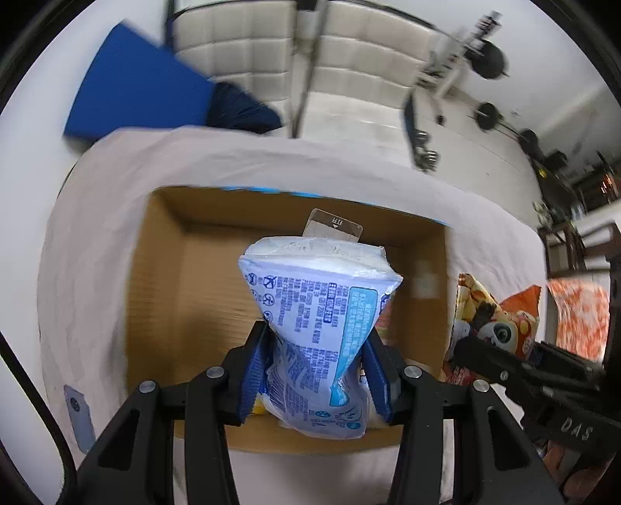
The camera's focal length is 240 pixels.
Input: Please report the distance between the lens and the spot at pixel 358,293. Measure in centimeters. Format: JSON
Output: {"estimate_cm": 8.6}
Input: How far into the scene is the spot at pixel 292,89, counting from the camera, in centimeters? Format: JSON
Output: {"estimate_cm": 75.3}
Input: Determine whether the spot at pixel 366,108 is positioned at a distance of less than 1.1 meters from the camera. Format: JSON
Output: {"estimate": true}
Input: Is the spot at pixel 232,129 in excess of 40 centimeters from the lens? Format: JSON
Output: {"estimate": true}
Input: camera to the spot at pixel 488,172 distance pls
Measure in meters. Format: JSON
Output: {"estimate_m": 1.401}
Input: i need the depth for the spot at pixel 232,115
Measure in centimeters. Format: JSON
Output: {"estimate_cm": 60.2}
